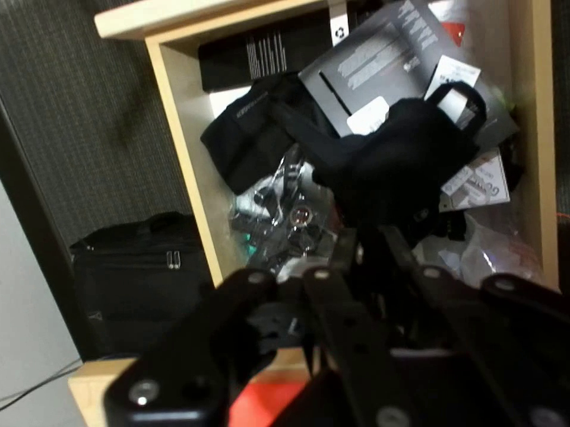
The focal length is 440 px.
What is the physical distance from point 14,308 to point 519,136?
4.159 feet

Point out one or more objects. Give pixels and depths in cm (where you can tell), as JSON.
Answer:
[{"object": "clear plastic package", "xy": [292, 214]}, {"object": "grey box", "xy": [374, 60], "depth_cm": 39.2}, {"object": "black cloth", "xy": [399, 166], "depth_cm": 36.4}, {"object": "drawer", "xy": [542, 148], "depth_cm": 34.7}]

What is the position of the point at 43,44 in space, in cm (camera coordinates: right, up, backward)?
(-63.4, 44.3, -114.8)

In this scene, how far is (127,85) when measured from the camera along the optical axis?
1.126m

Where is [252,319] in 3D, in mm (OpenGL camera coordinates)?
(-8, -26, -106)

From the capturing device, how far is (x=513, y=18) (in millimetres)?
371

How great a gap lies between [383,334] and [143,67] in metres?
1.142

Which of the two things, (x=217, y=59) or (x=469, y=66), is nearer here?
(x=469, y=66)

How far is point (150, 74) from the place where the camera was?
3.608 ft

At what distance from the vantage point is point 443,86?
1.214 ft

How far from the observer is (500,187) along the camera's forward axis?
1.262 feet

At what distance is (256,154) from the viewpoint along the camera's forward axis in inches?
18.45

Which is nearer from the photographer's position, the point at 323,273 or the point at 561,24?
the point at 323,273

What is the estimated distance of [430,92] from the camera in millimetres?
377

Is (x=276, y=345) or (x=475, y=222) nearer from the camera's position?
(x=276, y=345)

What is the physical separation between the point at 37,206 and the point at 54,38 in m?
0.488

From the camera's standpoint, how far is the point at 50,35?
1.134 m

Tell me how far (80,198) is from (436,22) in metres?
1.177
